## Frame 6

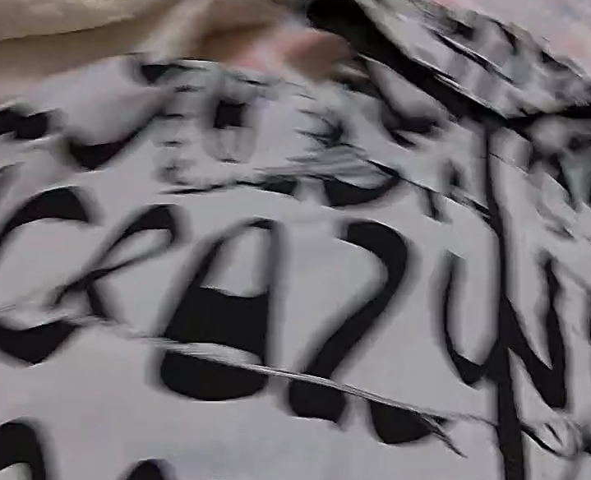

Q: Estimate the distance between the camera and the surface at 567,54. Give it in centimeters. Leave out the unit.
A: 49.6
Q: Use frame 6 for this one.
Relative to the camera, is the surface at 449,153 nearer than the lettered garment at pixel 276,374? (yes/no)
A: no
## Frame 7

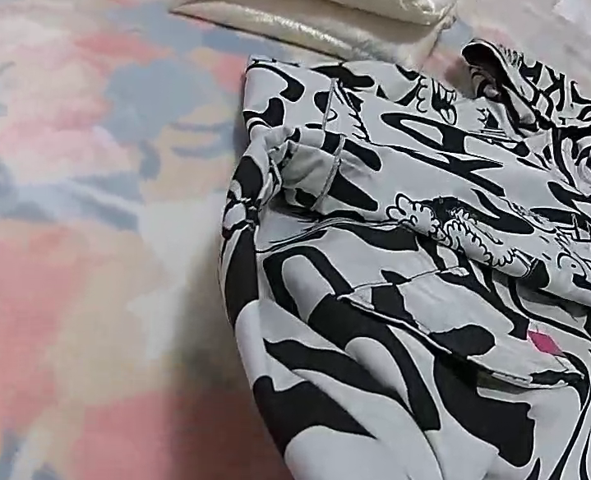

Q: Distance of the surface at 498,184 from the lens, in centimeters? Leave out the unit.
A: 39.2
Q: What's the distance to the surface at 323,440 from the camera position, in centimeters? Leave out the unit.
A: 10.0
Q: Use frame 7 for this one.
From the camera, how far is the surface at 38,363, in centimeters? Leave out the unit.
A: 18.8
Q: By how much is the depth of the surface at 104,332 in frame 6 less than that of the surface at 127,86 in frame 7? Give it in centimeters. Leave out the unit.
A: 19.8
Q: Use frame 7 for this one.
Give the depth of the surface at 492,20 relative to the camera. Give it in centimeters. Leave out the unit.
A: 84.5
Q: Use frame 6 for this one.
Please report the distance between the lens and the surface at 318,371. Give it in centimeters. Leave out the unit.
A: 18.5
